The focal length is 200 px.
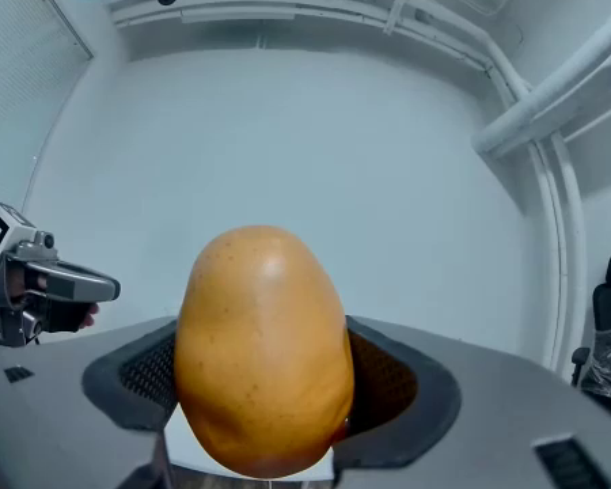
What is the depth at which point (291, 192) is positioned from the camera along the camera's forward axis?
3.372ft

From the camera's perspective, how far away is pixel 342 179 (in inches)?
43.07

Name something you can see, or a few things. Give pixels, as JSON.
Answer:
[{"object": "mango", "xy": [262, 349]}]

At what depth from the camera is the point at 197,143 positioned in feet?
3.132

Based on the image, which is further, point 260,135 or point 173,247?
point 260,135

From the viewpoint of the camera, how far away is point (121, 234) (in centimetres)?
81.5

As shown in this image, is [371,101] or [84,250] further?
[371,101]

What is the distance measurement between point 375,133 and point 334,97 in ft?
1.203

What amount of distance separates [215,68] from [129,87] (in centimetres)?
69.1

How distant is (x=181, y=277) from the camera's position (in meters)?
0.857

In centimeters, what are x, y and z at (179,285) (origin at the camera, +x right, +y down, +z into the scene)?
(-57.8, 21.0, 85.0)

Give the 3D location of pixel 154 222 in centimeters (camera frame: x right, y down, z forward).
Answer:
(-75.7, -9.6, 85.7)

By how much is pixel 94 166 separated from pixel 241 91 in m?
1.078

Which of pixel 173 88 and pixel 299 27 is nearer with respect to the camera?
pixel 173 88

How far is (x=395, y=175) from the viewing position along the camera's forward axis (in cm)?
116.1

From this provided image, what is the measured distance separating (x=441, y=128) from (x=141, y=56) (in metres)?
2.516

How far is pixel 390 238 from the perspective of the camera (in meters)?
1.104

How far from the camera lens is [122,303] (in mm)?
767
